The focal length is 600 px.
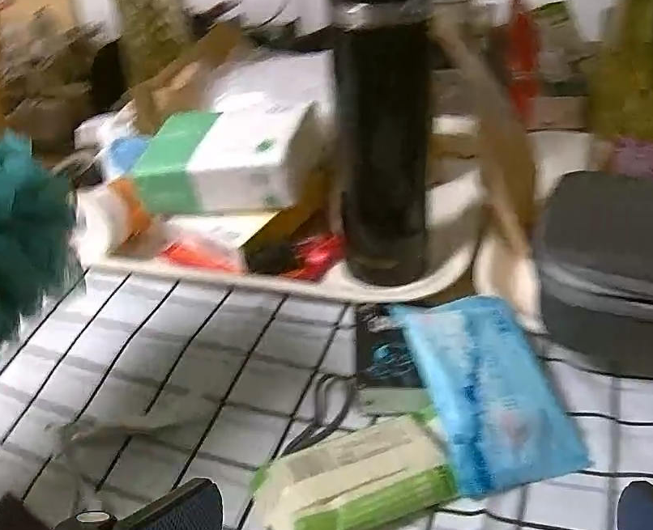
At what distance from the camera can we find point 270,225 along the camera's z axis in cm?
46.0

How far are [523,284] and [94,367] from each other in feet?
1.018

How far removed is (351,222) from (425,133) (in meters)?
0.082

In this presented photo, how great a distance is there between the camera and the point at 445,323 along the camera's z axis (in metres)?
0.350

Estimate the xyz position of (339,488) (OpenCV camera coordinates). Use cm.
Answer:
(0.4, 10.8, 28.1)

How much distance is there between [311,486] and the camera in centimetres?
28.3

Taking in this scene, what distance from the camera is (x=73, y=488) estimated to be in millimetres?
325

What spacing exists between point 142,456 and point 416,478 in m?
0.166

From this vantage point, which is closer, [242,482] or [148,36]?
[242,482]

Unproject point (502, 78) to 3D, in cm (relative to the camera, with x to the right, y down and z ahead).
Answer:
(23.0, -26.0, 77.7)

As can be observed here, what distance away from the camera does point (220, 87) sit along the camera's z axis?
1.900 ft

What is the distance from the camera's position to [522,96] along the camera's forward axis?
75.5 centimetres

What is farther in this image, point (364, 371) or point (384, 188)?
point (384, 188)

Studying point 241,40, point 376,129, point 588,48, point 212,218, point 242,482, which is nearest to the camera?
point 242,482

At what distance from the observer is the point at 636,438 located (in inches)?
11.91

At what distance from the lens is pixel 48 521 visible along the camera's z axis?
0.307 m

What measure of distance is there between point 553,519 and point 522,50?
64.5 cm
